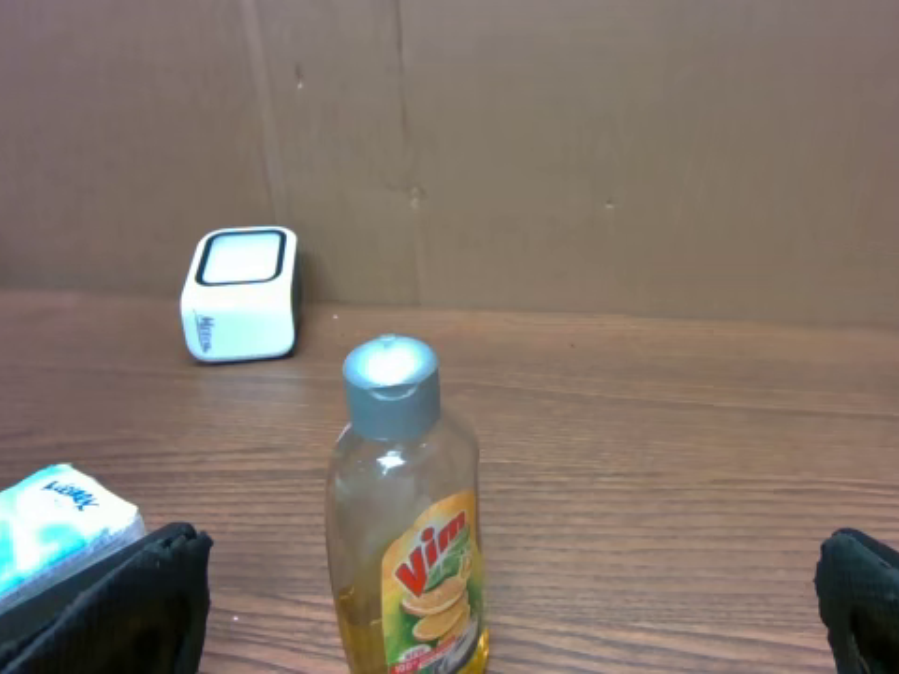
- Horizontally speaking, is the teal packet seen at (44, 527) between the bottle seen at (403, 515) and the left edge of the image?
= yes
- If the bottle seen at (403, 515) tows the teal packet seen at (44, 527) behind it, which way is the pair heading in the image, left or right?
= right
